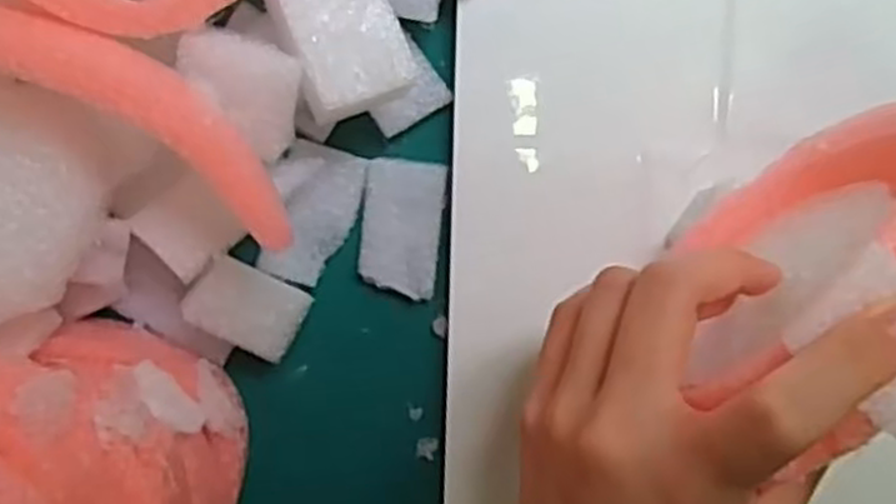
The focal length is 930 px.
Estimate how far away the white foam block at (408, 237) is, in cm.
32.7
